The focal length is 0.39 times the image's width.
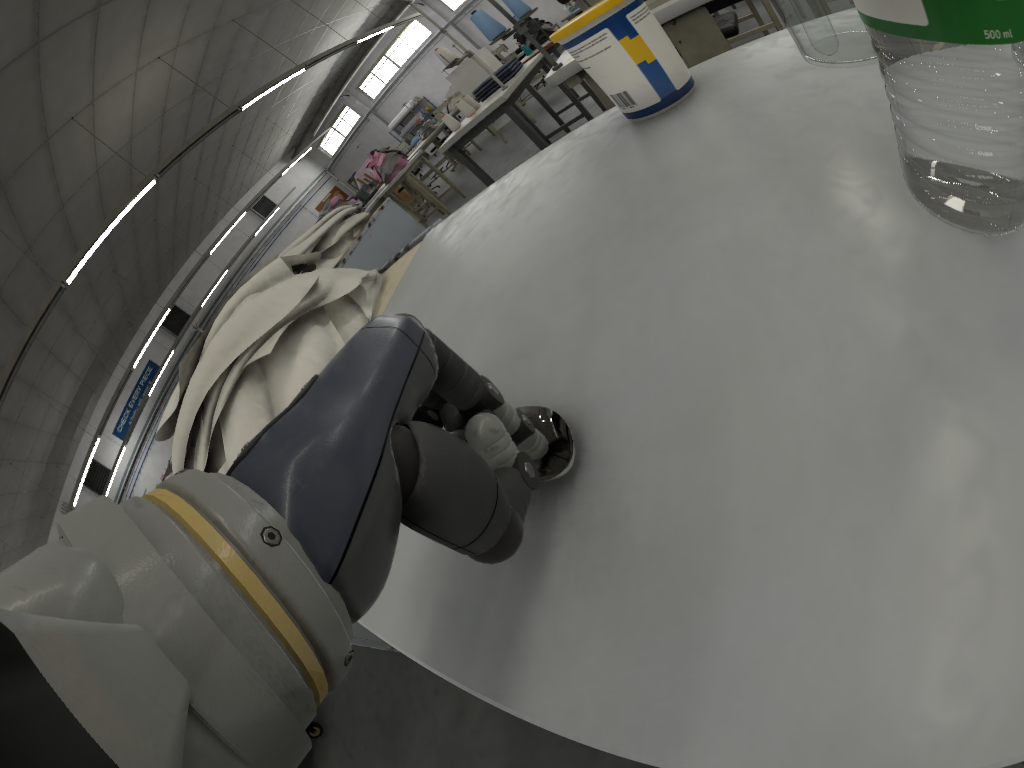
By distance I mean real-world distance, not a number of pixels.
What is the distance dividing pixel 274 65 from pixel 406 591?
10.436 metres

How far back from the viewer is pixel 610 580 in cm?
13.9

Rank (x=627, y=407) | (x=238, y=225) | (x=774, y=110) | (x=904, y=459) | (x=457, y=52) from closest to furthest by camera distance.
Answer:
(x=904, y=459)
(x=627, y=407)
(x=774, y=110)
(x=457, y=52)
(x=238, y=225)

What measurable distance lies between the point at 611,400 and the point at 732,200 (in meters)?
0.145

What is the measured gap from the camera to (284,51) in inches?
214.05

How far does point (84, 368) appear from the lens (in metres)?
5.357

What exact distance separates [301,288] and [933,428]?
771 mm

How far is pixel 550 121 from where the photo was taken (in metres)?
3.656

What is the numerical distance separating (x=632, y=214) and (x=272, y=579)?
0.946ft

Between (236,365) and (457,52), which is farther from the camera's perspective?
(457,52)

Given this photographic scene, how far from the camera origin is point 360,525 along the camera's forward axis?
0.072 meters

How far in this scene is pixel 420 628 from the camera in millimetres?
193

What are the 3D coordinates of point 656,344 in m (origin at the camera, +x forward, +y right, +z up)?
(0.186, 0.072, 0.020)

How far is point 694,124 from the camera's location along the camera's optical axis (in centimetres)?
26.5

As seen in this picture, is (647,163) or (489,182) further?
(489,182)

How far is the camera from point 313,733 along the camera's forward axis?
3.841ft

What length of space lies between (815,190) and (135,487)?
1367.6 cm

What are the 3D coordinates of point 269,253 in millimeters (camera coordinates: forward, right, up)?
(11921, -8791, 4731)

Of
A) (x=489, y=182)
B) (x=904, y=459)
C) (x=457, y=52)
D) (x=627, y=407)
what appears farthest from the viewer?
(x=457, y=52)

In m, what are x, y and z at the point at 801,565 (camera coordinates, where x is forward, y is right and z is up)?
(0.093, 0.092, -0.058)

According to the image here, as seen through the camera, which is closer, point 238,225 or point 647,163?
point 647,163

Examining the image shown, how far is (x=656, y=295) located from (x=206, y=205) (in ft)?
43.214

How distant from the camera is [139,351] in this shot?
5.301 metres
